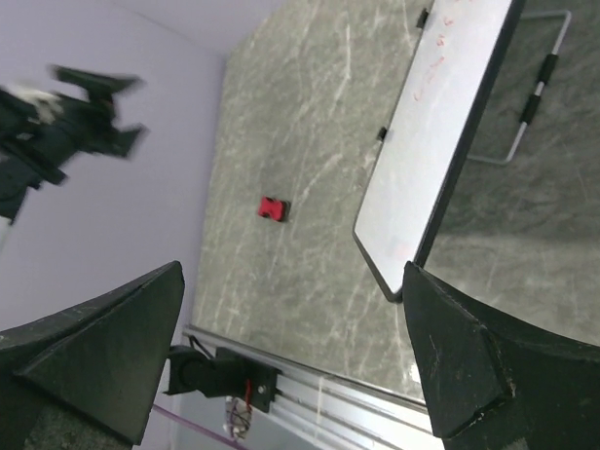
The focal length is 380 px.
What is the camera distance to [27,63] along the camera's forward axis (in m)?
0.772

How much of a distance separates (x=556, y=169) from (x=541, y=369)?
347mm

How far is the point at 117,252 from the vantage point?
0.841m

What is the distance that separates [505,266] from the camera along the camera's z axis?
0.360 m

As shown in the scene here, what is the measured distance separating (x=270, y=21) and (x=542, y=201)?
2.344 feet

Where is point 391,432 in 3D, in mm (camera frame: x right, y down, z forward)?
(102, 233, 425)

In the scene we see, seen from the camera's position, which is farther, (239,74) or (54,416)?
(239,74)

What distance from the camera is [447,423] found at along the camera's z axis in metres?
0.101

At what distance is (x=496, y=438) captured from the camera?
0.075 m

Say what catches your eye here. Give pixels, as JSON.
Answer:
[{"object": "wire stand", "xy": [538, 96]}]

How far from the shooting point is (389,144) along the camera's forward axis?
16.62 inches

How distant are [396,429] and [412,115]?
33.4 cm

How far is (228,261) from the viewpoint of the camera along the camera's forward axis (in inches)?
31.51

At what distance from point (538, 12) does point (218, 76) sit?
0.811m

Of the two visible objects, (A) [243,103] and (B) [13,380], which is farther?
(A) [243,103]

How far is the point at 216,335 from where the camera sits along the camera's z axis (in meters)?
0.789

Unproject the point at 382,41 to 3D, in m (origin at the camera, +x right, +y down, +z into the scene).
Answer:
(0.119, -0.266, 0.549)

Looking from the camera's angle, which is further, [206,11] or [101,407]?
[206,11]
